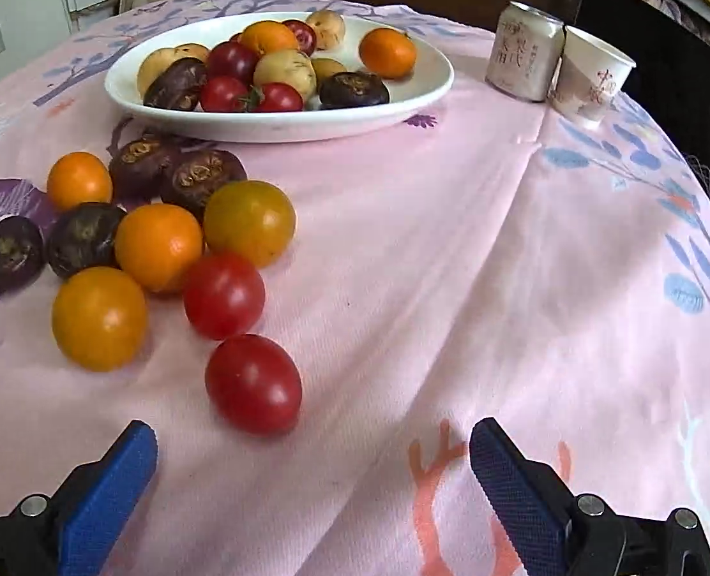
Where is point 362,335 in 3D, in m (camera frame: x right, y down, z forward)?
(0.003, 0.018, 0.145)

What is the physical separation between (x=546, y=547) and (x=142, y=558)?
4.31 inches

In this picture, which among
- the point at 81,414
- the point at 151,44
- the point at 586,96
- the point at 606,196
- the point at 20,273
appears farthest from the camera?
the point at 586,96

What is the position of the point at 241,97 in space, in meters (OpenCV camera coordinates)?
(-0.064, -0.114, 0.206)

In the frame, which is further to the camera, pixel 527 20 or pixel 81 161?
pixel 527 20

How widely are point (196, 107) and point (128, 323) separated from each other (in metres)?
0.152

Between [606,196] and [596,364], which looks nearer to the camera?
[596,364]

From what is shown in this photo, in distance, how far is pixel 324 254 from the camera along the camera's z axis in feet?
0.553

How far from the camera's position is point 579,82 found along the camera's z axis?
0.274 m

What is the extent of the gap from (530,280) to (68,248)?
202 millimetres

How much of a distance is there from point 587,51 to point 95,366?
0.395 metres

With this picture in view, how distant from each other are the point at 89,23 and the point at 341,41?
1.400 metres

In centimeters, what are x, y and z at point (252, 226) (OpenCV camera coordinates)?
(-3.7, -2.3, 13.8)

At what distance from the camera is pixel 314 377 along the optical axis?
13.2cm

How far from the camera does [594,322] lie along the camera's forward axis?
151mm

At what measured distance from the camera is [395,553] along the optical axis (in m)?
0.097

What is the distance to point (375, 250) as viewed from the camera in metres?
0.173

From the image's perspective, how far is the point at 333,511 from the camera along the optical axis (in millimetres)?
103

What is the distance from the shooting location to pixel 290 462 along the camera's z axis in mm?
111

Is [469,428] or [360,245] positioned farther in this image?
[360,245]

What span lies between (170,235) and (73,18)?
1546 mm

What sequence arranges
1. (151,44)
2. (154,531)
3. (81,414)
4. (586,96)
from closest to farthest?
(154,531) → (81,414) → (151,44) → (586,96)

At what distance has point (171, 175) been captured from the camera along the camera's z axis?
16.3 cm
